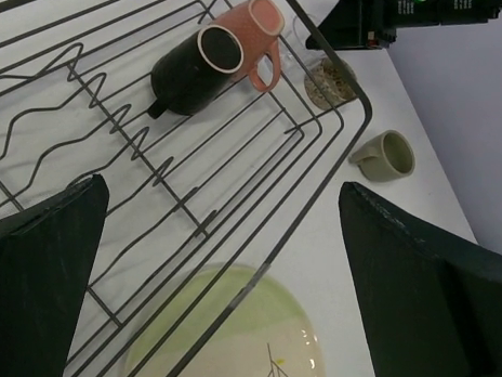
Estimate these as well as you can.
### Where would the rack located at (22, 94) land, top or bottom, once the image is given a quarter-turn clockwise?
top

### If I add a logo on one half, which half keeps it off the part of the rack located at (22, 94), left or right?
right

